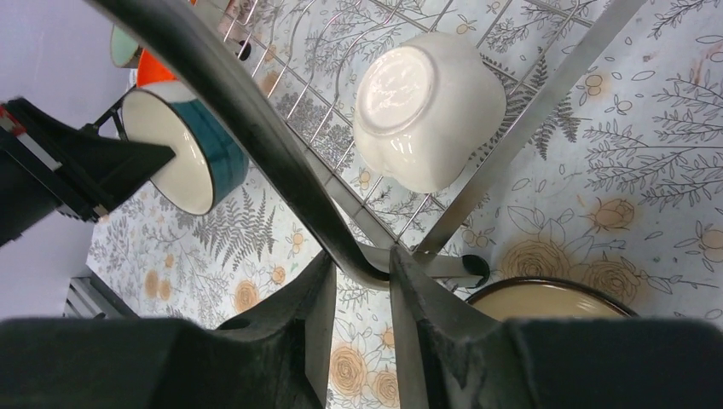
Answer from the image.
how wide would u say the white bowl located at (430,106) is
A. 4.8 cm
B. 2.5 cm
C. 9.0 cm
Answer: C.
